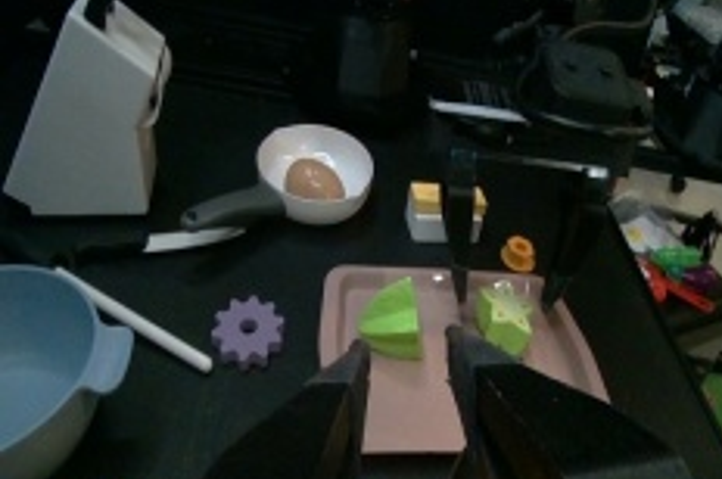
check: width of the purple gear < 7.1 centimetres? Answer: Yes
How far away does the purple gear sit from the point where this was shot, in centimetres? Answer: 36.2 centimetres
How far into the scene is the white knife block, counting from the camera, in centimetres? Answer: 39.3 centimetres
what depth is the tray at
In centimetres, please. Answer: 35.8 centimetres
